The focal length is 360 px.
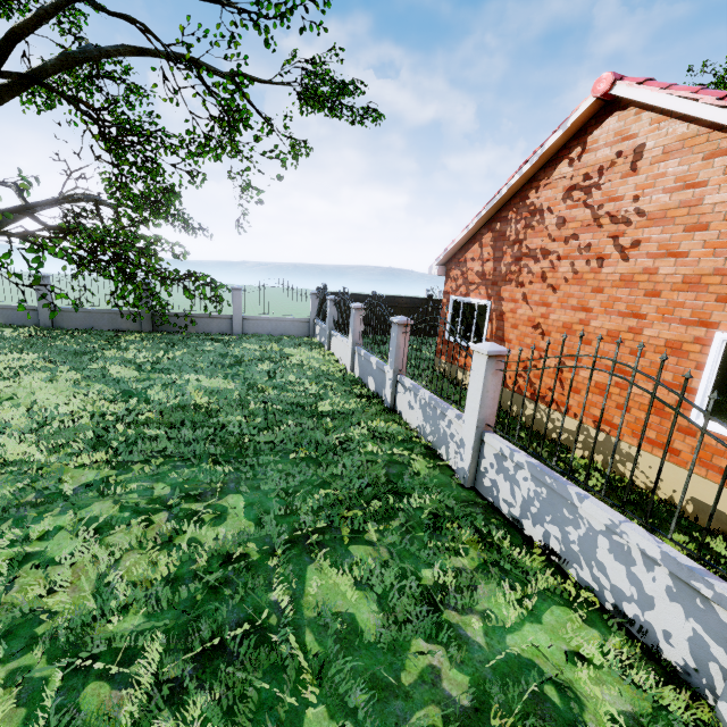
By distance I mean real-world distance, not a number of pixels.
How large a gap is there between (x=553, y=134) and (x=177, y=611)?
9.95 metres

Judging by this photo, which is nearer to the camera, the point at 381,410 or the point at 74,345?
the point at 381,410

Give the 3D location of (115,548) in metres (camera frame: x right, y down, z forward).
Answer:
(-2.80, 2.08, 4.09)

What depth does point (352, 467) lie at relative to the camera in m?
6.35

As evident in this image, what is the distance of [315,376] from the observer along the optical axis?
11.3 meters

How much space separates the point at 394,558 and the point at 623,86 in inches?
325

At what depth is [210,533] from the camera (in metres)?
4.47

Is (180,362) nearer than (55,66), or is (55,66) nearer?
(180,362)

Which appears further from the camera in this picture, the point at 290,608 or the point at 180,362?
the point at 180,362

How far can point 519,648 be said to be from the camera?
3402 mm

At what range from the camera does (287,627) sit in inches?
132

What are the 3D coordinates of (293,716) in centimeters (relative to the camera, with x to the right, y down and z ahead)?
(-54, 271, 279)

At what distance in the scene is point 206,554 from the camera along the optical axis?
422cm

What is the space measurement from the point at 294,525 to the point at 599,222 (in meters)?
7.50

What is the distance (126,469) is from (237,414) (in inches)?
96.9

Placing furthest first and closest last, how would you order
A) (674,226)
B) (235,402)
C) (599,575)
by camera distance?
(235,402) > (674,226) > (599,575)

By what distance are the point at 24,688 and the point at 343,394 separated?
7388 mm

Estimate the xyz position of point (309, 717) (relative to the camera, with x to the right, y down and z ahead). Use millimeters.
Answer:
(-415, 2724, 2799)

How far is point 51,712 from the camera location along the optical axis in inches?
105

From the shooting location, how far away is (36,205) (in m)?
13.2

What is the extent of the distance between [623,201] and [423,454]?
5.81 meters

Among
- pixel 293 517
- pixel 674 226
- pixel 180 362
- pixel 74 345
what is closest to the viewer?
pixel 293 517

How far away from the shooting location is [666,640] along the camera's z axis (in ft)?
11.0
